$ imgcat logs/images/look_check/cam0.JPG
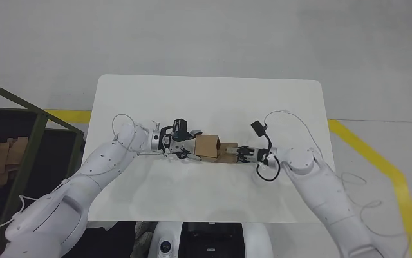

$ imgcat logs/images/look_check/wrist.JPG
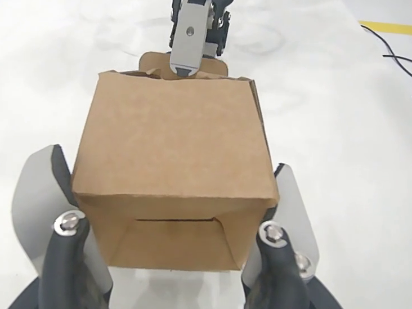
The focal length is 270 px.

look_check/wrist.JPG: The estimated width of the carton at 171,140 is 7.9 cm.
